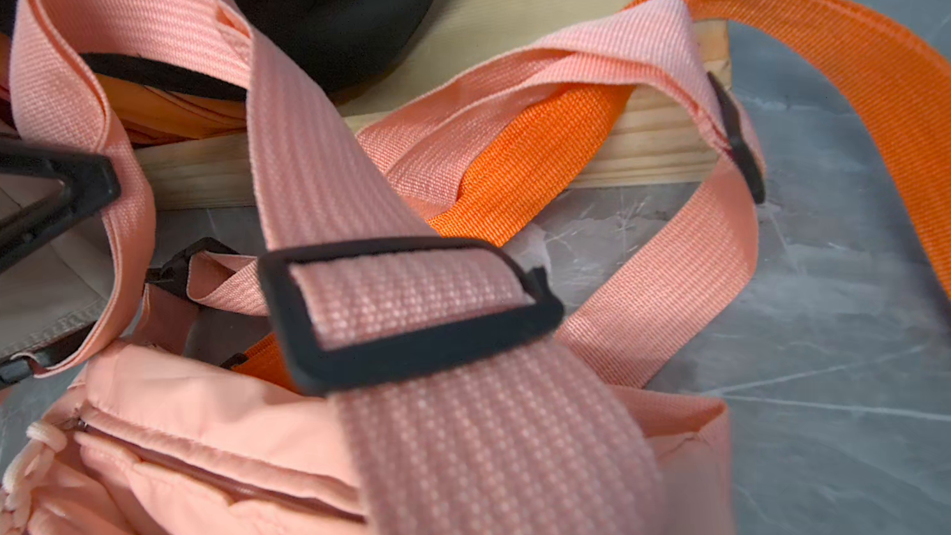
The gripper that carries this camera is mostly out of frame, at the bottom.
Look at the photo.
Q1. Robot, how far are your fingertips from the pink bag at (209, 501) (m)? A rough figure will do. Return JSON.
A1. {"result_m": 0.09}

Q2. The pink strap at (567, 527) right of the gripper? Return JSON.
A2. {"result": true}

